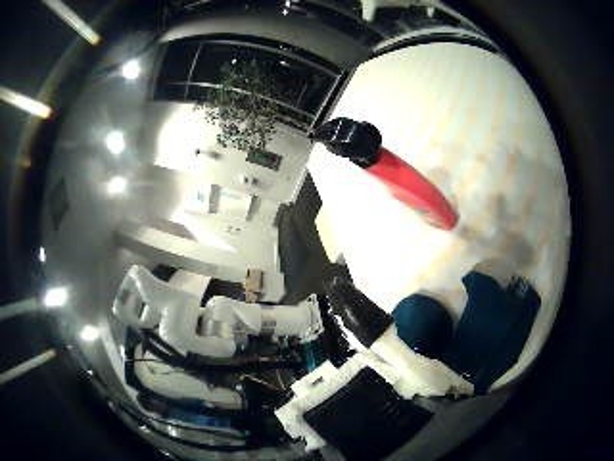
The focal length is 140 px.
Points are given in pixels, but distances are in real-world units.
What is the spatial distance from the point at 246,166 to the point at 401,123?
3302mm

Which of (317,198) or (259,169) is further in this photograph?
(259,169)

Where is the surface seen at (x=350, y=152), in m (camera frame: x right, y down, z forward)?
(0.038, -0.063, 0.112)

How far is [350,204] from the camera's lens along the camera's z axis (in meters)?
0.498

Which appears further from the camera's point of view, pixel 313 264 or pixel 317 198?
pixel 317 198

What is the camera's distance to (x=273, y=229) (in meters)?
4.470

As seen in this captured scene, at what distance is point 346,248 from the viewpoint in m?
0.462

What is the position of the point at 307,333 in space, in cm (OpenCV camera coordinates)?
(0.8, 33.3, 39.5)

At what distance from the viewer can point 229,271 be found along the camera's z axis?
2839mm

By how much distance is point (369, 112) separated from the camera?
489 millimetres

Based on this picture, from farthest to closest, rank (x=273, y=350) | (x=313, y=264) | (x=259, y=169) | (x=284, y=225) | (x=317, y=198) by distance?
1. (x=284, y=225)
2. (x=259, y=169)
3. (x=317, y=198)
4. (x=313, y=264)
5. (x=273, y=350)

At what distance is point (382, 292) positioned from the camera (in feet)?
0.976

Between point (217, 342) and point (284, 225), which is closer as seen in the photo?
point (217, 342)

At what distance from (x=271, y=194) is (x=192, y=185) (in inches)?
82.31

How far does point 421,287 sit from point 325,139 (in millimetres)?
301

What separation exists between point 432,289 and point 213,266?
3362 millimetres

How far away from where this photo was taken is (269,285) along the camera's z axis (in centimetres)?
274.6

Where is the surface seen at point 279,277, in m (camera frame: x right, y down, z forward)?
(-0.558, 1.066, 2.979)

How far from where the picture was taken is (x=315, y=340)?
14.76 inches

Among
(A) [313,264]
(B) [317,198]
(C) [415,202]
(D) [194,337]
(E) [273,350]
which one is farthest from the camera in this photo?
(B) [317,198]

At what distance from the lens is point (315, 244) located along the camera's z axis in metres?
2.133

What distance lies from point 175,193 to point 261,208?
249.5 cm

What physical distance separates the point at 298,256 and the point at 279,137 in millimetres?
2506
